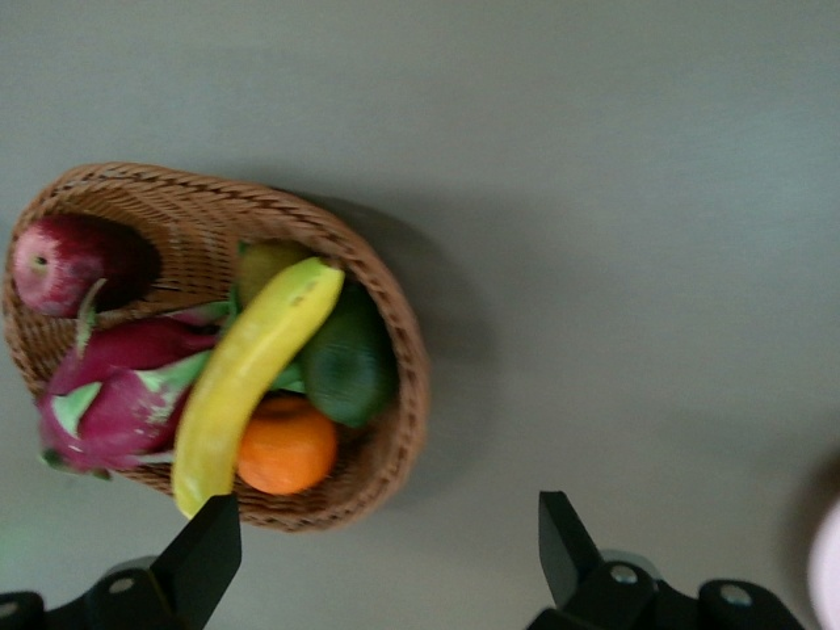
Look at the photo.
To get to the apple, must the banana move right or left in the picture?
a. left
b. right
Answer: a
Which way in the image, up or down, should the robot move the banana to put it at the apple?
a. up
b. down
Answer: a
